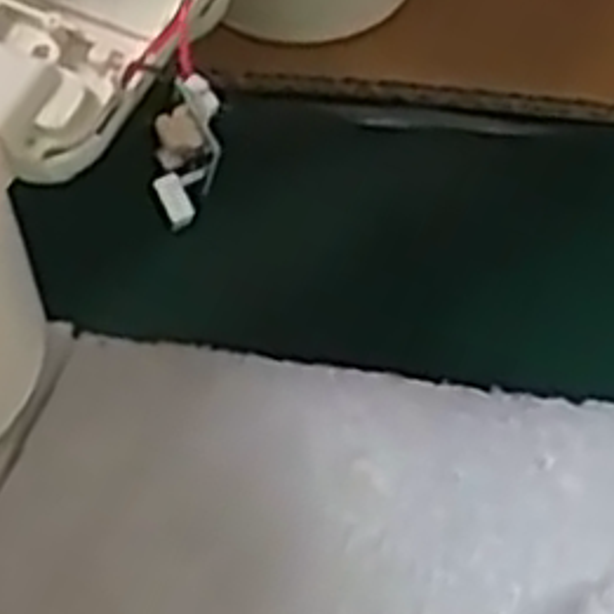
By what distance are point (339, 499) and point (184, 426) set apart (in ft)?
0.108

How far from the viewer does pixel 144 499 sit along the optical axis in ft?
0.857

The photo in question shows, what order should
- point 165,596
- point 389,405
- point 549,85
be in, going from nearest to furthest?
point 165,596, point 389,405, point 549,85

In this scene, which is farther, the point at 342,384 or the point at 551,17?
the point at 551,17

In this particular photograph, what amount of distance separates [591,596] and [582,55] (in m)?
0.147

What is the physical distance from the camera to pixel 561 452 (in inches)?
10.65

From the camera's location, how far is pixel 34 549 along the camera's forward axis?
9.97 inches

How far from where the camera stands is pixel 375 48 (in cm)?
35.2

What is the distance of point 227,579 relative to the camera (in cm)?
25.0

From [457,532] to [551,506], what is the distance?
18 millimetres

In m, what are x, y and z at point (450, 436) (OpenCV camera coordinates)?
(0.026, 0.023, 0.274)

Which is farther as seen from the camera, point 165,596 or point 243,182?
point 243,182

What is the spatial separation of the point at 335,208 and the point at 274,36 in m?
0.043

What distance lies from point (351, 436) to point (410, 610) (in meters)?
0.039

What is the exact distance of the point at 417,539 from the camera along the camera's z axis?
10.05 inches

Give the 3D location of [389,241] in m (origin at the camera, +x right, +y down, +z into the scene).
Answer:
(0.019, -0.015, 0.349)

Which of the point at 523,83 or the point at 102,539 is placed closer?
the point at 102,539

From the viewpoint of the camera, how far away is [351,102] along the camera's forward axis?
35.0 cm

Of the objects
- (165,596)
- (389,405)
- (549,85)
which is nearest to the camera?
(165,596)

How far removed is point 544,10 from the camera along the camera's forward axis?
0.362 metres

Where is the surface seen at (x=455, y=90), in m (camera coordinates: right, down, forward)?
(0.034, -0.050, 0.347)

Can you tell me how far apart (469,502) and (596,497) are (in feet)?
0.072

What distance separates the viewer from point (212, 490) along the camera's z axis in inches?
10.35
